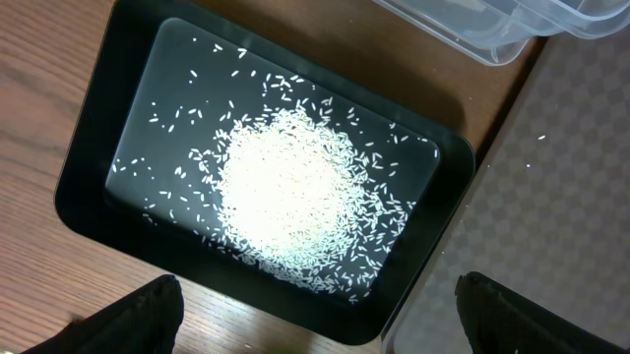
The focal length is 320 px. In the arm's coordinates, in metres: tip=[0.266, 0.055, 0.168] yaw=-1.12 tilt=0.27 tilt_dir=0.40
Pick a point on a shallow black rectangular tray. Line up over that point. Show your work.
Shallow black rectangular tray: at (350, 324)
Going straight down, the gripper lands at: (313, 180)
Gap right in the picture ≈ 0.034 m
Gap up in the picture ≈ -0.124 m
Picture right, in the arm's axes = (cos(yaw), sin(yaw)) = (cos(-1.12), sin(-1.12)) = (0.436, -0.900)
Picture up, in the arm's axes = (-sin(yaw), cos(yaw)) = (0.900, 0.436)
Move = gap right × picture right + gap up × picture up = 0.034 × (0.436, -0.900) + (-0.124) × (0.900, 0.436) = (-0.097, -0.085) m
Target = tip + move = (0.266, 0.055) + (-0.097, -0.085) = (0.169, -0.030) m
Distance to move = √((-0.097)² + (-0.085)²) = 0.129 m
Lined up already (within 0.02 m)? 0.129 ≥ 0.02, so no
